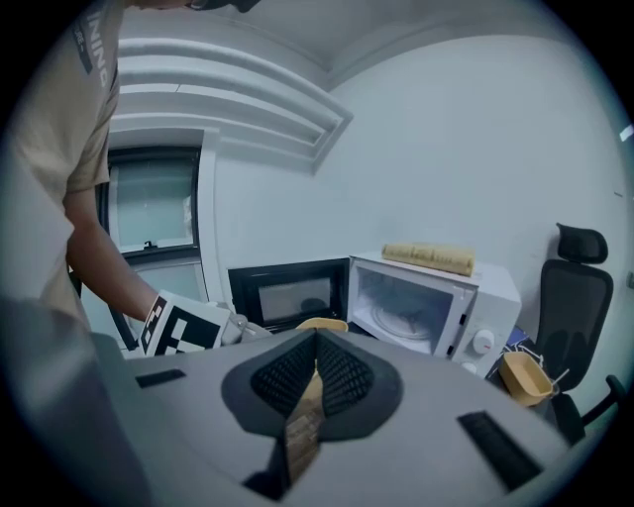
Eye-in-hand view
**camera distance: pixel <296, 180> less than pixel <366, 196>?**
No.

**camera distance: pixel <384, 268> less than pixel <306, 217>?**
Yes.

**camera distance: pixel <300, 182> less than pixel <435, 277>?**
No.

